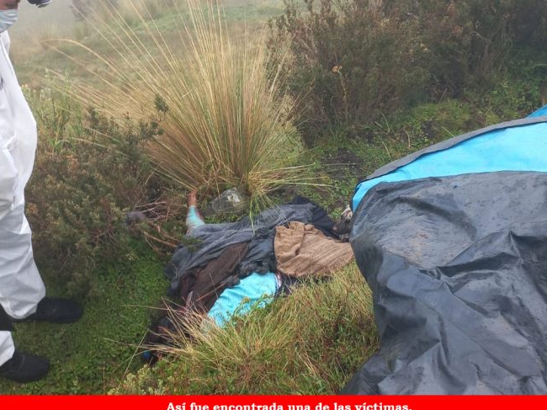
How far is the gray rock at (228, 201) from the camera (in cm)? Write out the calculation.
Opposite edges: (206, 207), (246, 203)
Actual size ≈ 27.4 cm
Size in the image = √((246 − 206)² + (207 − 203)²) = 40 px
Focal length ≈ 460 px
Depth = focal length × actual size / size in the image = 460 × 27.4 / 40 = 315.1 cm
